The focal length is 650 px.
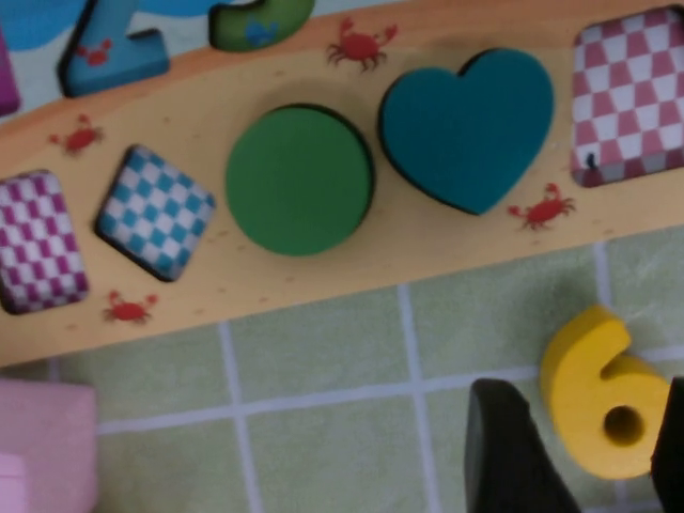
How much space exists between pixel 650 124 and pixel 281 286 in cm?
9.2

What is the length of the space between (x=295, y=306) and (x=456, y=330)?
41 millimetres

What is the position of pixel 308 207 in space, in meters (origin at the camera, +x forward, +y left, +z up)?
(0.147, 0.008, 0.012)

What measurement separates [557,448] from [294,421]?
6.7cm

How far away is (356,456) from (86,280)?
0.082 metres

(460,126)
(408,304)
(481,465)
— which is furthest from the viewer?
(408,304)

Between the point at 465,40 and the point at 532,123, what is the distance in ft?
0.078

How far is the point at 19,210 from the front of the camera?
0.532 feet

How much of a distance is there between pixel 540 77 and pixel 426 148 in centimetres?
2.7

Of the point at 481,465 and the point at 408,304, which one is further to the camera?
the point at 408,304

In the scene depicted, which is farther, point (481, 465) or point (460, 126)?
point (460, 126)

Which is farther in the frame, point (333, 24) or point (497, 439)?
point (333, 24)

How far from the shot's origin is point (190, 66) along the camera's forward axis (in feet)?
0.494

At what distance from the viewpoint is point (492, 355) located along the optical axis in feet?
0.529

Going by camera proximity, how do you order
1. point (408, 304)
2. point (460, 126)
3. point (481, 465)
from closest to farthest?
1. point (481, 465)
2. point (460, 126)
3. point (408, 304)

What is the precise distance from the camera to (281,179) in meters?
0.146

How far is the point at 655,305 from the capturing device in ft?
0.512

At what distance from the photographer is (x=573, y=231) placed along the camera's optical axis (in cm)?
14.9

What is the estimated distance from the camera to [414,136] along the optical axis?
14.2cm

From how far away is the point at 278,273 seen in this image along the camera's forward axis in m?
0.157

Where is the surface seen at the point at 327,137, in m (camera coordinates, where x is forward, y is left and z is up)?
(0.144, 0.004, 0.028)

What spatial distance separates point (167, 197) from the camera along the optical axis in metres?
0.158

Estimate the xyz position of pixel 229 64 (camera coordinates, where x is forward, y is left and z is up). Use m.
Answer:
(0.150, 0.026, 0.045)
